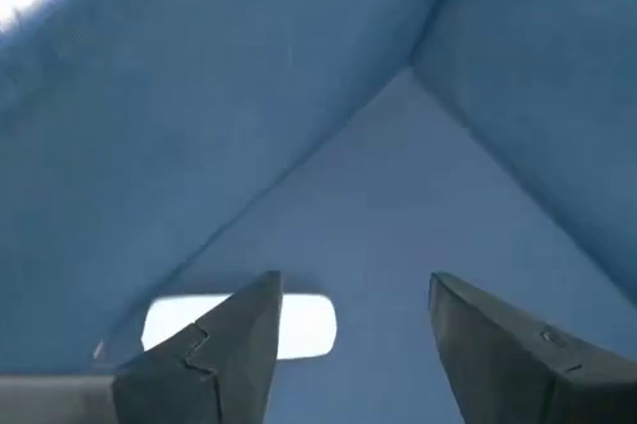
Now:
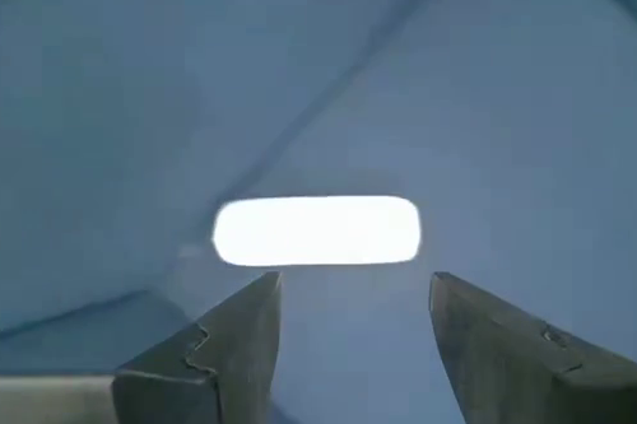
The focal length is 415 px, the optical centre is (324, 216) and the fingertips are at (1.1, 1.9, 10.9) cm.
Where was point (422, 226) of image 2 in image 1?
[337, 317]
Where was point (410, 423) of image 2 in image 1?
out of view
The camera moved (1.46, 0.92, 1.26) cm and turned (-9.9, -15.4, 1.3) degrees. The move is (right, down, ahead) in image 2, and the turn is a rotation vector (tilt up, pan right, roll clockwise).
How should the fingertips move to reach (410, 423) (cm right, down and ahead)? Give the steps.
In image 1: out of view, so can't triangulate
Depth ≈ 19.2 cm
Right of the camera = (x − centre x) × depth ÷ focal length = (410 − 324) × 19.2 ÷ 415 = 4.0 cm
Down from the camera = (y − centre y) × depth ÷ focal length = (423 − 216) × 19.2 ÷ 415 = 9.6 cm
From the fingertips = (right, down, depth) − fingertips = (4.0, 9.6, 19.2) − (1.1, 1.9, 10.9) = (2.9, 7.7, 8.3) cm
If I closed now, would that point be between the fingertips? no
